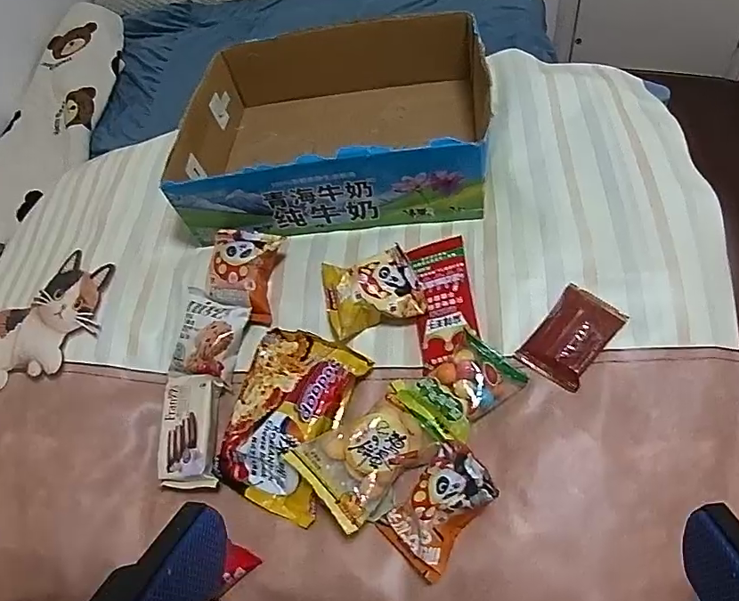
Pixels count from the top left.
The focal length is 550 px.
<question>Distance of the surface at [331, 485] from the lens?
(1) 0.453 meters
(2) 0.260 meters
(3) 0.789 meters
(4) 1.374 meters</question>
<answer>(1) 0.453 meters</answer>
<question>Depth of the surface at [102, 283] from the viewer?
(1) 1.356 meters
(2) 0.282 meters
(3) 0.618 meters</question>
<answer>(3) 0.618 meters</answer>
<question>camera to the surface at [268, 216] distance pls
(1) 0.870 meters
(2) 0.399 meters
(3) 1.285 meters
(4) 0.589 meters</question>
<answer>(4) 0.589 meters</answer>
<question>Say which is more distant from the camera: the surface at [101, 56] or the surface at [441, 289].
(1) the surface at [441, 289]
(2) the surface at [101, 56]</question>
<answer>(2) the surface at [101, 56]</answer>
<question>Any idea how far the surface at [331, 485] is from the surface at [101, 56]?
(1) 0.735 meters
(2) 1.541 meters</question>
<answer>(2) 1.541 meters</answer>
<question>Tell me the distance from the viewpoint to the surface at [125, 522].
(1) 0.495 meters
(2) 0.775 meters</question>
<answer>(1) 0.495 meters</answer>
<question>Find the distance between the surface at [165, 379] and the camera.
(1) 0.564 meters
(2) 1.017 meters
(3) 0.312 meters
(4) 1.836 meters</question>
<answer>(1) 0.564 meters</answer>
